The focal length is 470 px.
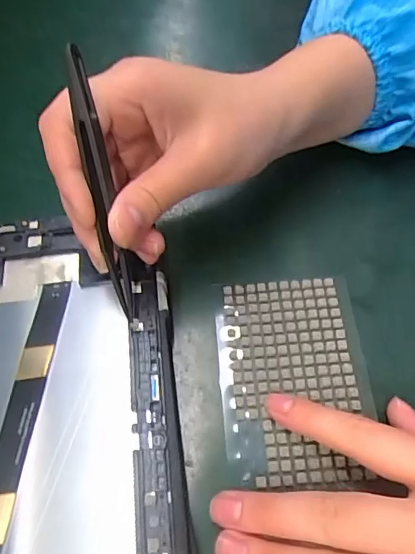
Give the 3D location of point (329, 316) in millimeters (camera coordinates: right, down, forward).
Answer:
(62, 20, 237)

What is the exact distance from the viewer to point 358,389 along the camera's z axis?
0.716 feet

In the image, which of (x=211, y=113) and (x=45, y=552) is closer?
(x=45, y=552)

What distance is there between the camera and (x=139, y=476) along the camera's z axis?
0.180 m

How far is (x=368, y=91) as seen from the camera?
0.249 metres

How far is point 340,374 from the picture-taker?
0.223 m

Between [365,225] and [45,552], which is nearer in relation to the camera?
[45,552]

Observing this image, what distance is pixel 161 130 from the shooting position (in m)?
0.199

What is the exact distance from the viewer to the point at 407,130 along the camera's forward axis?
0.264 metres

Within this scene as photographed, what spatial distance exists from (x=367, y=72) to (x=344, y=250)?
0.094m

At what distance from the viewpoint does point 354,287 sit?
0.821 ft

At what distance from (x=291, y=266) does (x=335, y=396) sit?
0.073 meters

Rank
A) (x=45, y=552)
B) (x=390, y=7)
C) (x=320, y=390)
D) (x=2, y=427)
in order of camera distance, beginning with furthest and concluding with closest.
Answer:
(x=390, y=7), (x=320, y=390), (x=2, y=427), (x=45, y=552)

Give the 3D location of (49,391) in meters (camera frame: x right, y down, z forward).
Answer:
(-0.068, 0.049, 0.201)

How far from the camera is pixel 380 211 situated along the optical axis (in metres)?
0.274

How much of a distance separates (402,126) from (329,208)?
0.059m

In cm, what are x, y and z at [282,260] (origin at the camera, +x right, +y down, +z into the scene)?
(4.1, -0.9, 25.6)

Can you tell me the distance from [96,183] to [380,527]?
6.43 inches

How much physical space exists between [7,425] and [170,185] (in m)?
0.122

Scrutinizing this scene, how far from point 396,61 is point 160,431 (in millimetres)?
220

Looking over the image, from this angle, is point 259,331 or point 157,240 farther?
point 259,331

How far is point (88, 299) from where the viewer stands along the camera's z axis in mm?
223

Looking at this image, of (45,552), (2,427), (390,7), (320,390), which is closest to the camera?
(45,552)
